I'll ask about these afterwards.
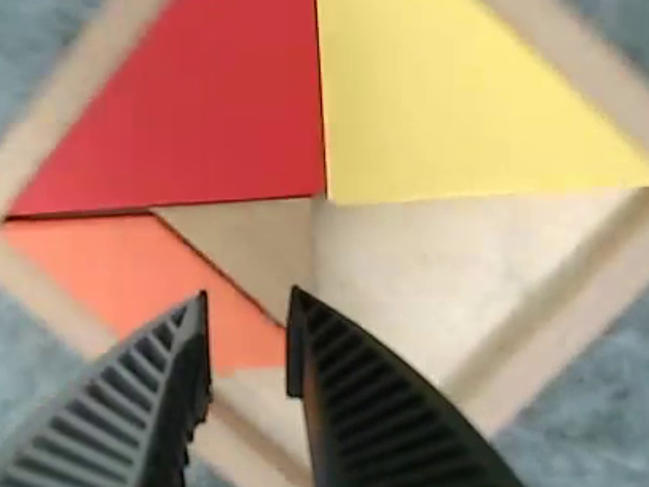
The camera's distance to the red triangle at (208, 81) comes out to 14.6 cm.
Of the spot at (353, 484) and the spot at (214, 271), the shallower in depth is the spot at (353, 484).
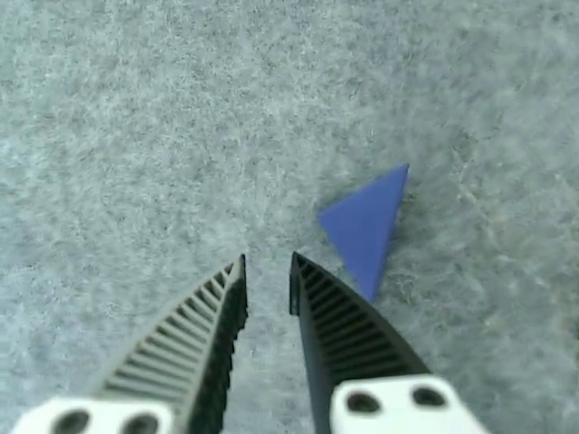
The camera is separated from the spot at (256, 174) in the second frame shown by 19.9 cm.
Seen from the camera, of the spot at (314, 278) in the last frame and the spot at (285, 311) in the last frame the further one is the spot at (285, 311) in the last frame.
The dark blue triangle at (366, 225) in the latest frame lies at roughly 18.5 cm from the camera.
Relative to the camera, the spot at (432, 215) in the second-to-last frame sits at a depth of 15.9 cm.
